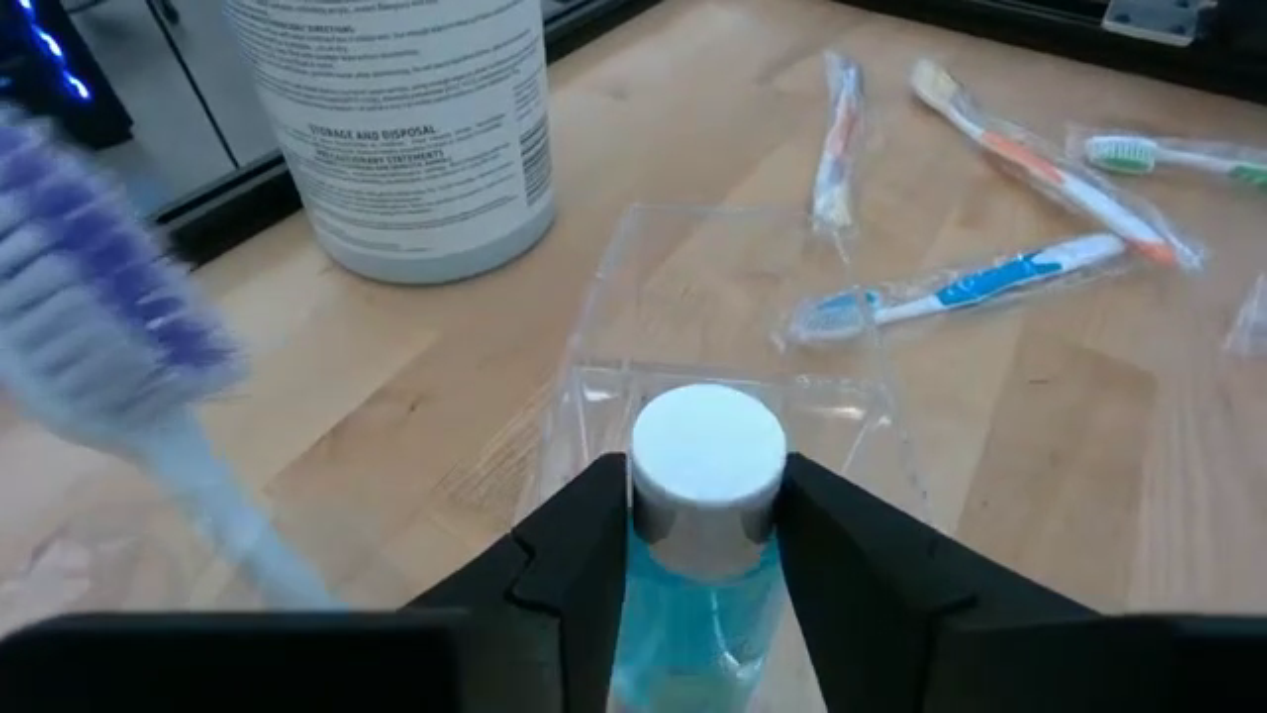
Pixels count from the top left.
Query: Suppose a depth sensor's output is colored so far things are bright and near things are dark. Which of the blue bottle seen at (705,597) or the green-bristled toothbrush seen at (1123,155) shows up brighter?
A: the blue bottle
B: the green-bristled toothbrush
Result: B: the green-bristled toothbrush
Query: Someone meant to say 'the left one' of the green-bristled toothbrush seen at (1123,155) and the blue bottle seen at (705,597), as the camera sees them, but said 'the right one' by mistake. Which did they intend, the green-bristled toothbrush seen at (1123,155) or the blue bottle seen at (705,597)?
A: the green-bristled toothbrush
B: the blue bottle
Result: B: the blue bottle
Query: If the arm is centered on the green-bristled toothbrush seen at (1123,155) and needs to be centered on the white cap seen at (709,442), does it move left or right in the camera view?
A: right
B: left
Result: B: left
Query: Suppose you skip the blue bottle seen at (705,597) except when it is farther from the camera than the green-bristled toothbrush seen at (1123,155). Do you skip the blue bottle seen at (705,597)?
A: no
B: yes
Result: B: yes
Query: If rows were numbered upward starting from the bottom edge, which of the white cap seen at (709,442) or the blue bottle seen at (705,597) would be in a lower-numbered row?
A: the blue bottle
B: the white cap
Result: A: the blue bottle
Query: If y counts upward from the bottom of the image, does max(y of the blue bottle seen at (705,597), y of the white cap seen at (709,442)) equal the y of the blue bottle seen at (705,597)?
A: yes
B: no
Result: B: no
